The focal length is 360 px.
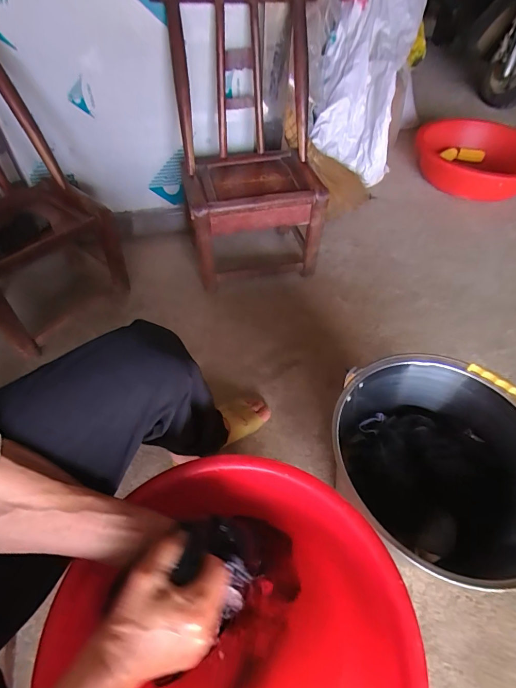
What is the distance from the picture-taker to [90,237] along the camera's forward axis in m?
1.070

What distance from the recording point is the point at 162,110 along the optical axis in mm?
889

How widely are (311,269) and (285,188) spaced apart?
27.7 cm

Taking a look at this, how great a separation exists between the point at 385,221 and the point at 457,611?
1.199 metres

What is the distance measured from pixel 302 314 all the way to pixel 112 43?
80.0 cm

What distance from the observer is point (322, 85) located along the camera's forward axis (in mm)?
1205

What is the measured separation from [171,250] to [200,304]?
26.2 centimetres

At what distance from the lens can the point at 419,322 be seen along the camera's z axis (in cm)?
107.2

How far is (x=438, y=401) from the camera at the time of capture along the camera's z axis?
0.676 m

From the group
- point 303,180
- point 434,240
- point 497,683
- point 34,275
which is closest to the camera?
point 497,683

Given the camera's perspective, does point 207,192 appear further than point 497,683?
Yes

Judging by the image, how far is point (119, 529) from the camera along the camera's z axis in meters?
0.375

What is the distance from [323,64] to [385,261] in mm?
660

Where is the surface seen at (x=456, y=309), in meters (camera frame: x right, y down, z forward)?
(0.603, -0.106, 1.103)

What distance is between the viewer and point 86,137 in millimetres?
960

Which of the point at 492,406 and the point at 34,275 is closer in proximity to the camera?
the point at 492,406

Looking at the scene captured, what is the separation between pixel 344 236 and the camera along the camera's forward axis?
1292 millimetres

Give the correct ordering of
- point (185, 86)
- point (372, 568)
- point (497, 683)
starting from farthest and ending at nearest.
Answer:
1. point (185, 86)
2. point (497, 683)
3. point (372, 568)

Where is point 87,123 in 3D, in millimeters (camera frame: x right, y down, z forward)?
(-443, -575, 933)

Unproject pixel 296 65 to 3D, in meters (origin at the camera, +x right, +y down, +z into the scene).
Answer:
(0.097, -0.699, 0.901)

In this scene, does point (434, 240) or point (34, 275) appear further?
point (434, 240)

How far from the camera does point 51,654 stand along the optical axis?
1.167ft

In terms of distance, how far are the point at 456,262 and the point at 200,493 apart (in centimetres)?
117.1
